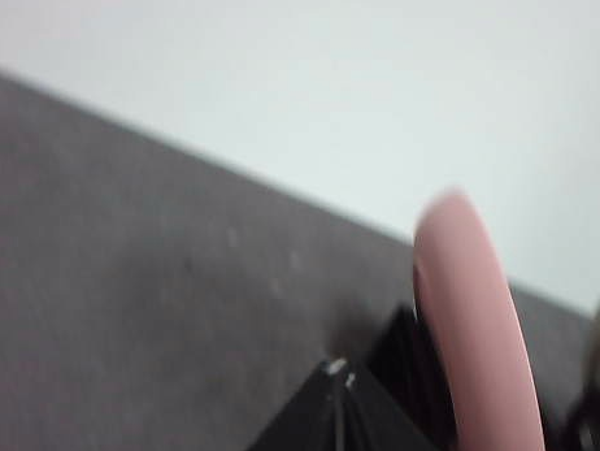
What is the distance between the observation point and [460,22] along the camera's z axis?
2.165 ft

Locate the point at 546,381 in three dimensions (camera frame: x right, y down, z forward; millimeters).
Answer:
(247, 157, 576)

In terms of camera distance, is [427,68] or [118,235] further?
[427,68]

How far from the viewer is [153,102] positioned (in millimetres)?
707

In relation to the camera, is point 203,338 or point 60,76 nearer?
point 203,338

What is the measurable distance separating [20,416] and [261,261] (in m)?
0.280

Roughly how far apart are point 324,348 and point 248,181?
0.320m

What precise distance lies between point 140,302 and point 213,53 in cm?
36.5

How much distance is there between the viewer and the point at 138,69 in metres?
0.693

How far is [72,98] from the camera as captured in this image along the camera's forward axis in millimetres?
708

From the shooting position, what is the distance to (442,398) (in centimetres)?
29.8

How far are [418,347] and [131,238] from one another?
10.15 inches

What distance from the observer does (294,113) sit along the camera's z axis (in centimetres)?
70.8

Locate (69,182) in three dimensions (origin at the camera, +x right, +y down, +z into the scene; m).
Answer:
(-0.198, -0.037, 0.526)

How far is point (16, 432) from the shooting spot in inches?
11.17

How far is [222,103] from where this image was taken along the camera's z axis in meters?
0.705
